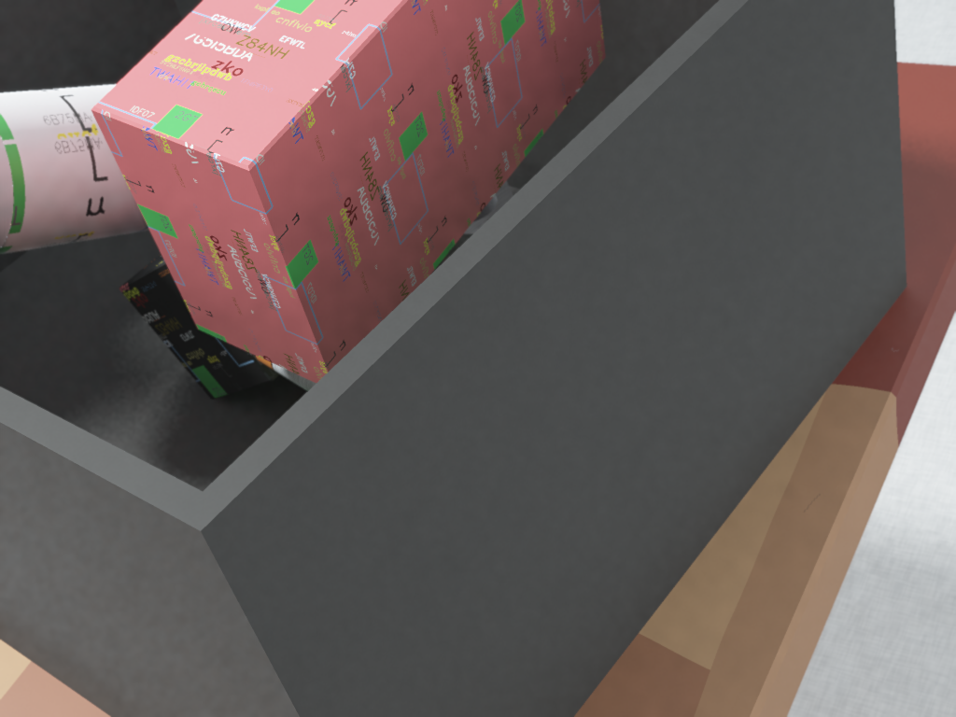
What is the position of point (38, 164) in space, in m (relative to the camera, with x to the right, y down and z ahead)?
(-0.161, -0.071, 0.531)

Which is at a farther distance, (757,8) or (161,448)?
(161,448)

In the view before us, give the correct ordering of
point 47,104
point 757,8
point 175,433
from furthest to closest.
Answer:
point 175,433, point 47,104, point 757,8

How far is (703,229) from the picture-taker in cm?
42.0

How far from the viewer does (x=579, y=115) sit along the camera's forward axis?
23.46 inches

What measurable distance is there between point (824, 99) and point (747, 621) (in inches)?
6.54

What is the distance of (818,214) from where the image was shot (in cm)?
47.5

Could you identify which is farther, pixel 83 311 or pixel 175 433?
pixel 83 311

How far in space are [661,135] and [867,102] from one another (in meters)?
0.12

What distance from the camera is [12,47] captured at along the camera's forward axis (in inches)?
26.45

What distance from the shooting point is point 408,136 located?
0.43m

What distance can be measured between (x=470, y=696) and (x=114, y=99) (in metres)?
0.19

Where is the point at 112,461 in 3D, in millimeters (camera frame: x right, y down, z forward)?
(-80, 23, 318)

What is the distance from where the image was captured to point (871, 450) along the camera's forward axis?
1.635ft

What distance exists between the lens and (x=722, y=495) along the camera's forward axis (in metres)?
0.48

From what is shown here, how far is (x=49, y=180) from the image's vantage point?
53.5cm

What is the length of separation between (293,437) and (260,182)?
92 millimetres
